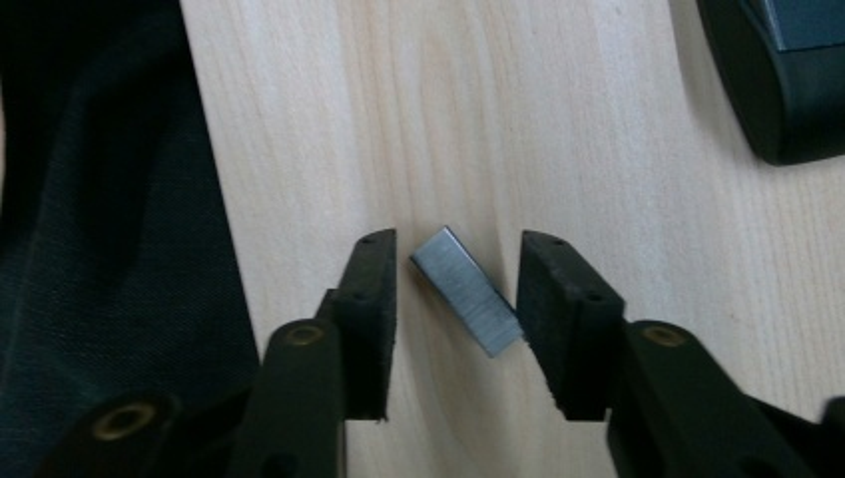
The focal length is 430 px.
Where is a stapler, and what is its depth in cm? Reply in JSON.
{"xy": [782, 76], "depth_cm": 9.9}
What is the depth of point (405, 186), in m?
0.118
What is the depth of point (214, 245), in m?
0.159
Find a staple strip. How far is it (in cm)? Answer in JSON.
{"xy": [465, 291], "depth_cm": 11.0}
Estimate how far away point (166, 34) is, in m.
0.163
